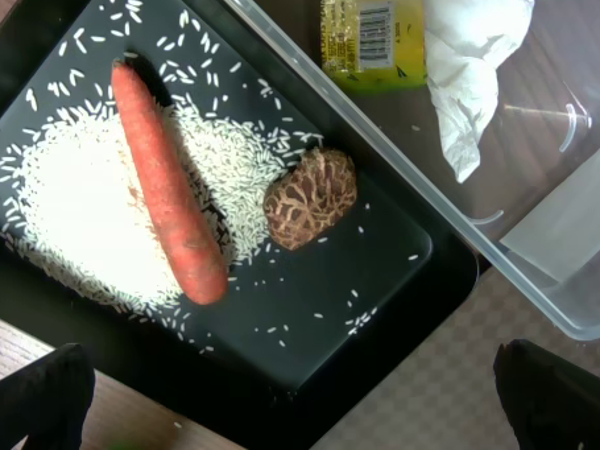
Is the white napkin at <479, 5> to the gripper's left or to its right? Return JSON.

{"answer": "right"}

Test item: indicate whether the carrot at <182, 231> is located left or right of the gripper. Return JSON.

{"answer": "left"}

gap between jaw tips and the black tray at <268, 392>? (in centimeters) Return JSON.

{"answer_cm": 23.5}

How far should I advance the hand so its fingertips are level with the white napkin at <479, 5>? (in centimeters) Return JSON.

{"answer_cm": 17.2}

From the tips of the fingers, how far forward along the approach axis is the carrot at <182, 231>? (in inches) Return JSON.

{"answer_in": 5.0}

